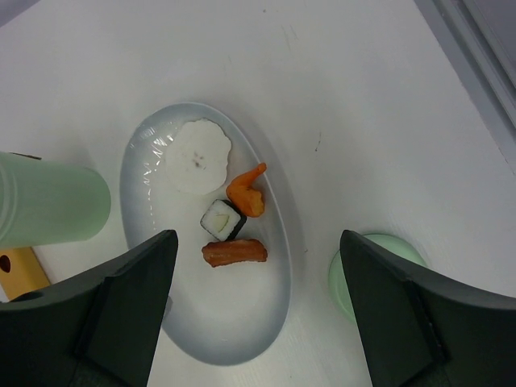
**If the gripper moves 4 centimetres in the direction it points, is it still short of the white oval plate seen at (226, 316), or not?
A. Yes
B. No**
A

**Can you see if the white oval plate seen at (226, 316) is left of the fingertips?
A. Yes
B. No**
A

